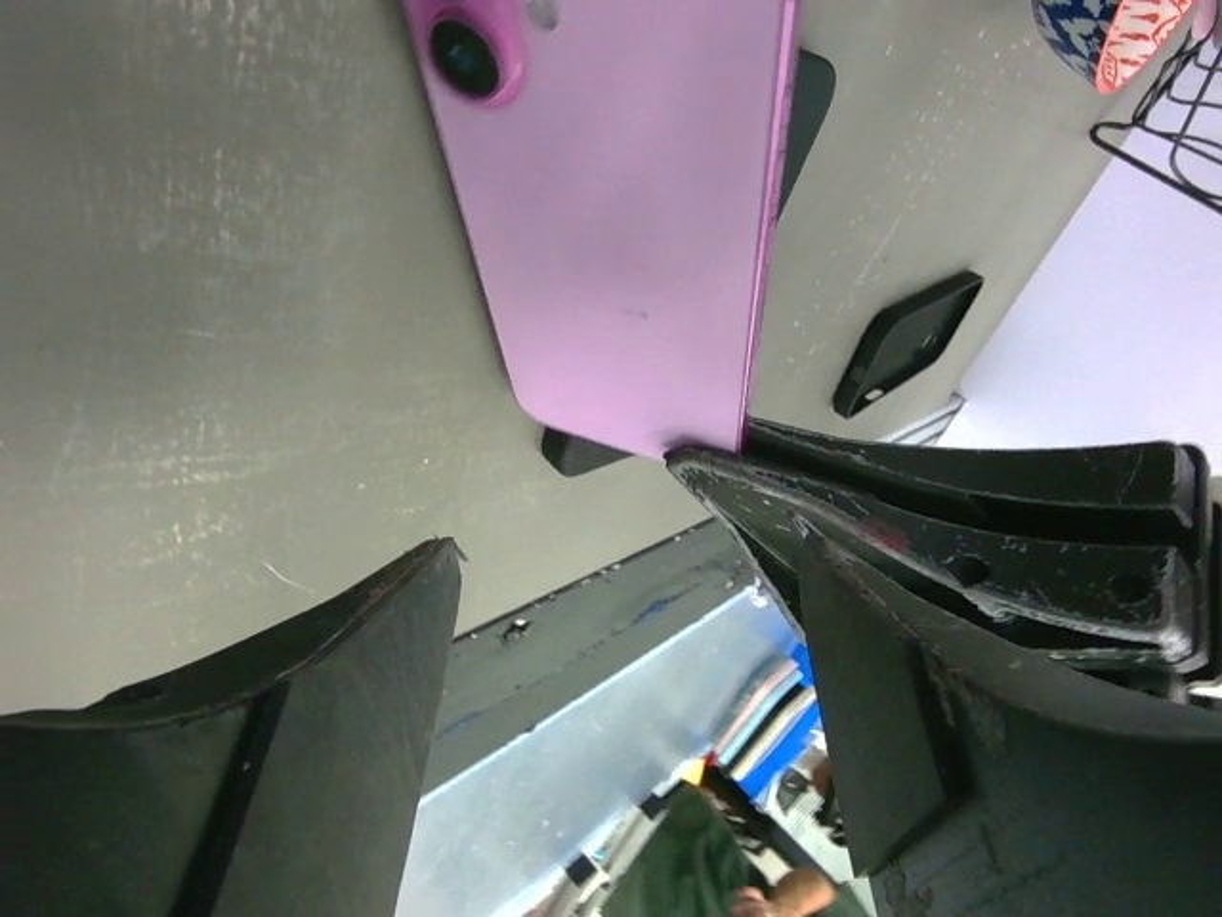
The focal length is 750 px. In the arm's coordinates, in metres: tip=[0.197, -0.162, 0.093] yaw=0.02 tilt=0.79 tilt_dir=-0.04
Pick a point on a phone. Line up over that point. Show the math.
Phone: pixel (613, 128)
Spot straight below the gripper: (391, 353)
Gap right in the picture ≈ 0.037 m
Gap up in the picture ≈ 0.060 m
Picture right, in the arm's axes = (cos(yaw), sin(yaw)) = (cos(0.02), sin(0.02)) = (1.000, 0.020)
Picture up, in the arm's axes = (-sin(yaw), cos(yaw)) = (-0.020, 1.000)
Move = gap right · picture right + gap up · picture up = 0.037 · (1.000, 0.020) + 0.060 · (-0.020, 1.000) = (0.036, 0.061) m
New position = tip + move = (0.197, -0.162) + (0.036, 0.061) = (0.233, -0.101) m
Length of the move = √(0.036² + 0.061²) = 0.071 m
Lined up to begin with (within 0.02 m)? 0.071 ≥ 0.02, so no
